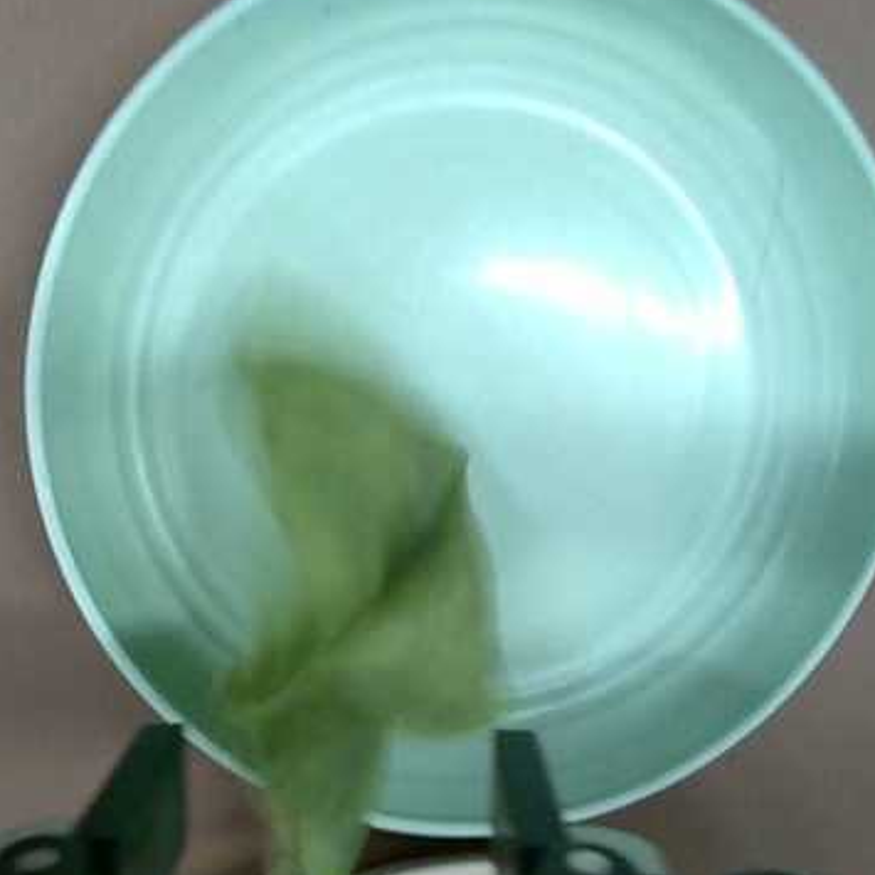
Operator: In your own frame, how far and which ways do you need to move to touch the lettuce located at 356,612? [cm]
Robot: 0.1 centimetres to the right / 2.3 centimetres up / 4.2 centimetres forward
Operator: How far the fingers are from the mint plate located at 831,213? [cm]
Robot: 16.3 centimetres
